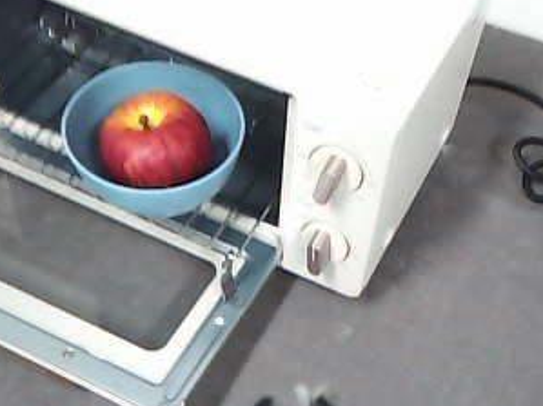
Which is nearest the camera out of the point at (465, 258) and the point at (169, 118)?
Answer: the point at (169, 118)
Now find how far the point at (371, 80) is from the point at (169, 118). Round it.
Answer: 14 cm
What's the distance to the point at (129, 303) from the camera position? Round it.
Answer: 62 cm
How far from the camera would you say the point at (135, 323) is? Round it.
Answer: 61 cm
